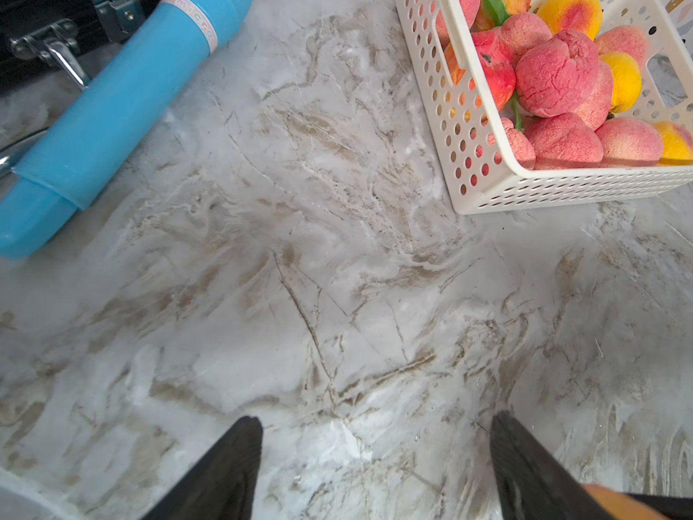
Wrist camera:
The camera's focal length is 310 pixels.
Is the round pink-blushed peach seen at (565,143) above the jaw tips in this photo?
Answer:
yes
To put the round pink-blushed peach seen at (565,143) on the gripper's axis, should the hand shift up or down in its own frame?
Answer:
up
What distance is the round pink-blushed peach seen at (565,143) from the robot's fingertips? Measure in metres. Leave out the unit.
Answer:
0.272
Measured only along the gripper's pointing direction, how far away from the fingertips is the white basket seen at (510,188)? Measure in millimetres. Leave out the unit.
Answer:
170
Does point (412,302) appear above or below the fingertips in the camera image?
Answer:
above
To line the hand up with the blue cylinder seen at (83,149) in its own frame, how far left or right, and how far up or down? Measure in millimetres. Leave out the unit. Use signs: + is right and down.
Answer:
-158, -59
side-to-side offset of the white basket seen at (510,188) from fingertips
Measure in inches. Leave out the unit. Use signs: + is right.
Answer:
+4.0
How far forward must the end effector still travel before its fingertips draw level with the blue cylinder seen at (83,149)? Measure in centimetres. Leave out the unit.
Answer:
11.2
